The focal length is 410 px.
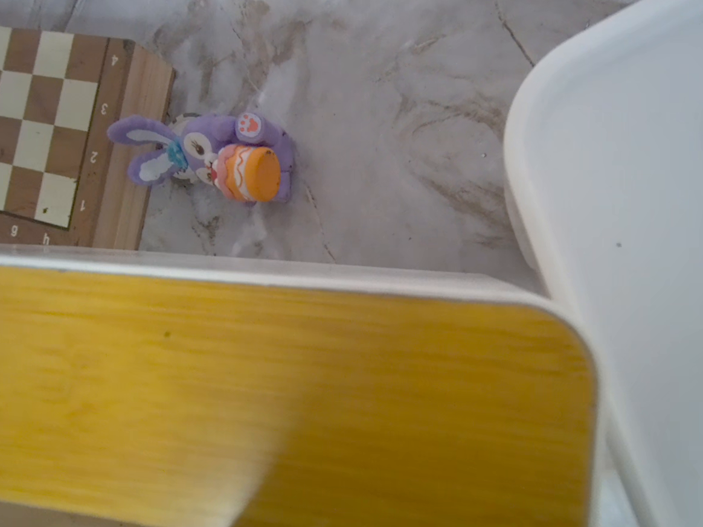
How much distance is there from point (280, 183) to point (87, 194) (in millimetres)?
107

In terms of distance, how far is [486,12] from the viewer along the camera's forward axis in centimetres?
20.0

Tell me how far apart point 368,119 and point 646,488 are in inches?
7.45

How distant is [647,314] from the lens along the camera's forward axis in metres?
0.090

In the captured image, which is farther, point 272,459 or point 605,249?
point 605,249

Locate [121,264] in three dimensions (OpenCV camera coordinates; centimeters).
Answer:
(-4.4, 0.0, 8.7)

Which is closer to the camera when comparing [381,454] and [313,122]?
[381,454]

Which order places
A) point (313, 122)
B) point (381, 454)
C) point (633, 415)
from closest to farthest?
point (381, 454), point (633, 415), point (313, 122)

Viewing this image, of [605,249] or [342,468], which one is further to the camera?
[605,249]

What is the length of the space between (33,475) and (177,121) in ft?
0.671

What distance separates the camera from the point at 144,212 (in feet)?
0.873

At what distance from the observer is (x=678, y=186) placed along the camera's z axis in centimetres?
9.0

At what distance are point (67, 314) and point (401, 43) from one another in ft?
0.627

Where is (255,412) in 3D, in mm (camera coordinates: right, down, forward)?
(-17, 25, 75)

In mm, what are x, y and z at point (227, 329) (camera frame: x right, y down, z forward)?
(-22, 11, 77)

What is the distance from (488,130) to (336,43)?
9.8 centimetres

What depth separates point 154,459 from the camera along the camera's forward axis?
0.083m

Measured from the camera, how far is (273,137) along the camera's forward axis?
0.686ft

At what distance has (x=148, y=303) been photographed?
8.4cm

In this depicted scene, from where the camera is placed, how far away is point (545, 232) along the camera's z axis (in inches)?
3.94

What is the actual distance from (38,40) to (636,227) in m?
0.326

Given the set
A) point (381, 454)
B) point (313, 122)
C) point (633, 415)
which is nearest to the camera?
point (381, 454)

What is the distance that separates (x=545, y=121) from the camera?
0.338 feet
